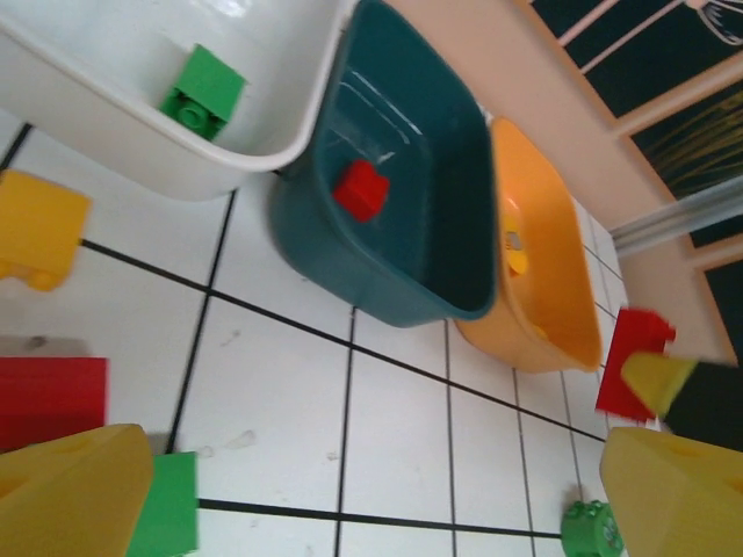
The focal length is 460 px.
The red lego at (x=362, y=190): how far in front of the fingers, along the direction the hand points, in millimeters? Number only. 251
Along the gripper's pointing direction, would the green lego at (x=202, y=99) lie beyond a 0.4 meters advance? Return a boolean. False
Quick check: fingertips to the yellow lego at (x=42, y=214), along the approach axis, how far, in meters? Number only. 0.11
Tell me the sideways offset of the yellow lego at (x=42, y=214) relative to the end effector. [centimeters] left: 13
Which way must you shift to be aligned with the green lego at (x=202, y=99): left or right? left
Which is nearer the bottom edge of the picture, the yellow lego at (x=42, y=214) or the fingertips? The fingertips
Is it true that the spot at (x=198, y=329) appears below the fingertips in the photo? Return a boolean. False
